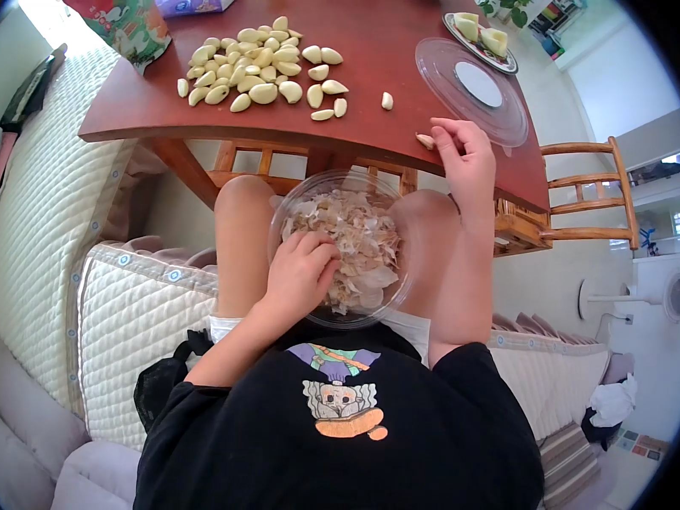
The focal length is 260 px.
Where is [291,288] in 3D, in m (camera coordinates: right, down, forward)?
(-0.059, 0.040, 0.313)

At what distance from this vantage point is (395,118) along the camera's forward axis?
0.290m

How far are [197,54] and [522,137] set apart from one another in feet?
1.664

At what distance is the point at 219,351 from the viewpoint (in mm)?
315

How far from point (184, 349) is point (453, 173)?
0.541 metres

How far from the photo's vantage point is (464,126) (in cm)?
25.2

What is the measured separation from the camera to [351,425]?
0.679 feet

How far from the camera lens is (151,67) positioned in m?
0.237

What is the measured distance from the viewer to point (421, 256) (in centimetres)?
43.0

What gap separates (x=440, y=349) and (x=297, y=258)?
24.2cm

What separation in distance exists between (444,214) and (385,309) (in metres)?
0.190

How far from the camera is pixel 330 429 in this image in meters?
0.200

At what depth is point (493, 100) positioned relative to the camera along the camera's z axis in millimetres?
321

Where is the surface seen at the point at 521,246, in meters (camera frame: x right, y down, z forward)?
(0.748, -0.041, 0.882)

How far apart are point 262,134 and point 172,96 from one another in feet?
0.468

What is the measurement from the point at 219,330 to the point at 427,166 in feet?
1.404

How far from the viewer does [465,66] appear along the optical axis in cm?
31.9

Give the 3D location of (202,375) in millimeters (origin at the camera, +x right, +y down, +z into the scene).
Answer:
(-187, 167, 295)

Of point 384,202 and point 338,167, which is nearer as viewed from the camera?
point 338,167
